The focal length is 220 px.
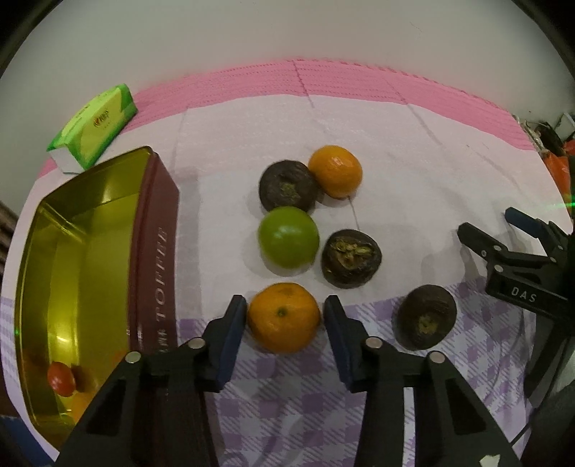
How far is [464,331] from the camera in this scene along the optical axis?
118 mm

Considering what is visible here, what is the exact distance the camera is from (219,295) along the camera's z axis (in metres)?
0.134

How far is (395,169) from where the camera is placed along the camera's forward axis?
17.8 cm

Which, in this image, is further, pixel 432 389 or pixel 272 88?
pixel 272 88

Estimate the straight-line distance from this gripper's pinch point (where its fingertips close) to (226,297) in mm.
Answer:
38

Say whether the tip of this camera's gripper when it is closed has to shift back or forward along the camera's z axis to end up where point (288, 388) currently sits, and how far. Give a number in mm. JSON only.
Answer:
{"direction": "back", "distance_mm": 20}

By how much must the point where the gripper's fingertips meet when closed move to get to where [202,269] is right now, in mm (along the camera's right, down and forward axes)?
(-57, -17, 11)

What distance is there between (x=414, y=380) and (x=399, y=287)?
0.082 meters

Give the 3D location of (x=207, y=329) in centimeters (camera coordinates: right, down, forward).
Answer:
(-3.5, 3.8, 8.9)

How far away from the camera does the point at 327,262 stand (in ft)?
0.429

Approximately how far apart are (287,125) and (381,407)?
230 mm

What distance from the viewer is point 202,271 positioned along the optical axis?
14.1cm

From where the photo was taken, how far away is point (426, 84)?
0.907ft

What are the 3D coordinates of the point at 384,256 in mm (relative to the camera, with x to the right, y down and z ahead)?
(69, 9, 144)

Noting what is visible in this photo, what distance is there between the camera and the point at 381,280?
0.450 feet

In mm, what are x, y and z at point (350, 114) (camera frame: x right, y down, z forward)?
(73, -148, 214)

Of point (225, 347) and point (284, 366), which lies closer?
point (225, 347)

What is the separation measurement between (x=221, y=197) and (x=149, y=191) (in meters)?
0.060

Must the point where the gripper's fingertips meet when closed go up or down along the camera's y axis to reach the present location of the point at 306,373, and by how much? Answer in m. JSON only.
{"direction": "down", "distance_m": 0.041}

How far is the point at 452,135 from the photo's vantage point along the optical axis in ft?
0.693

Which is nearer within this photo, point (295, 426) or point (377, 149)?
point (295, 426)

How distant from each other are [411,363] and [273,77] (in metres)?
0.352

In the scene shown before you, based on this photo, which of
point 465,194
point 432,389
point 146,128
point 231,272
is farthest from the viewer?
point 146,128

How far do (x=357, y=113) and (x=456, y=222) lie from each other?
6.35 inches

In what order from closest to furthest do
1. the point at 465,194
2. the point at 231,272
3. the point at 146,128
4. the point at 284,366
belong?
the point at 284,366 < the point at 231,272 < the point at 465,194 < the point at 146,128

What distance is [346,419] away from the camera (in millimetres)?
100

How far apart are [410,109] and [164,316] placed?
352 mm
